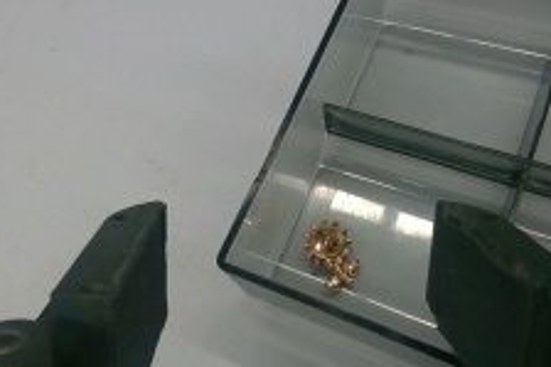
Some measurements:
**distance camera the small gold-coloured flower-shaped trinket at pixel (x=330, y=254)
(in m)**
approximately 0.164 meters

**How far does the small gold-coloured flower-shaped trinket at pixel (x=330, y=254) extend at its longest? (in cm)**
approximately 1.9 centimeters

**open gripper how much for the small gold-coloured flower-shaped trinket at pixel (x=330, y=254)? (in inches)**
approximately 0.5 inches

